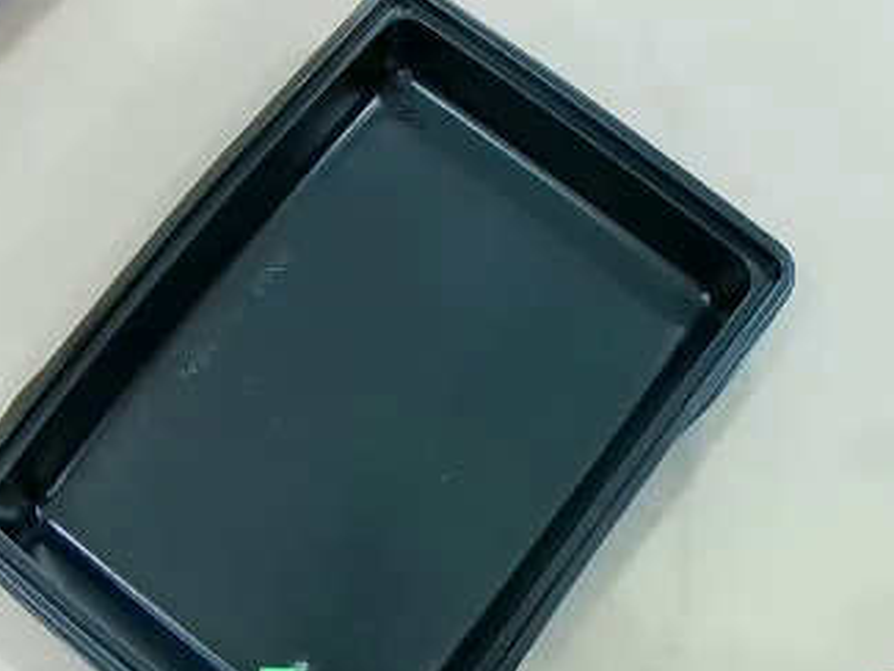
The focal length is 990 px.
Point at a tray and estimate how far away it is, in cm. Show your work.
Pixel: (373, 393)
Opposite edges: (151, 242), (581, 567)
Span in the image = sqrt((581 - 151)^2 + (567 - 242)^2) = 539 px
Real span ≈ 13.3 cm
Depth = focal length * real span / span in the image = 990 * 13.3 / 539 = 24.4 cm
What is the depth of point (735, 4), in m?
0.298
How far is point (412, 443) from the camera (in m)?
0.262
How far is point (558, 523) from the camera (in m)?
0.261
